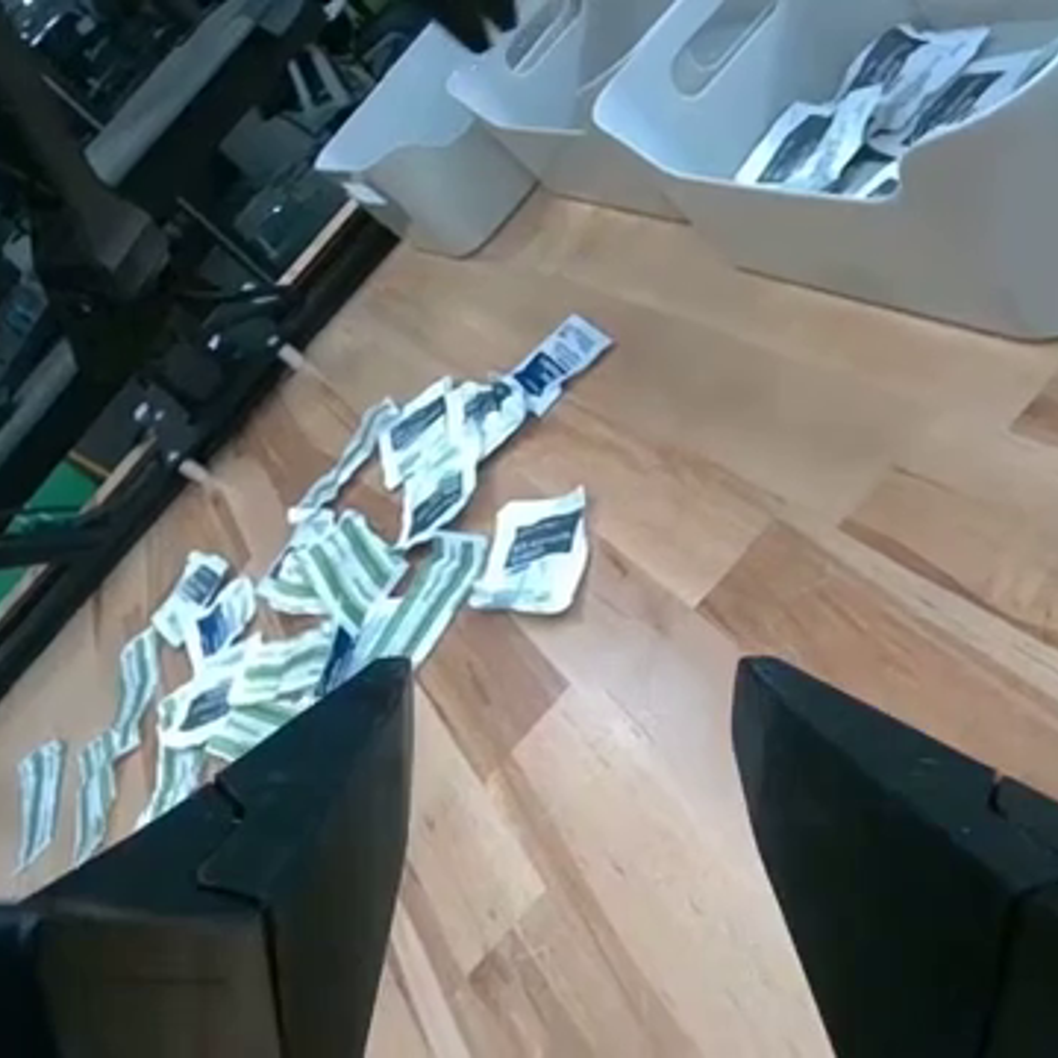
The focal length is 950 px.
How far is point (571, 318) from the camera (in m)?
0.45
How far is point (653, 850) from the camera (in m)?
0.25
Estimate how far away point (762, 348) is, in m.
0.34
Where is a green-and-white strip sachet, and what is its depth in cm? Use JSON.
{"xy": [351, 562], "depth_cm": 44.8}
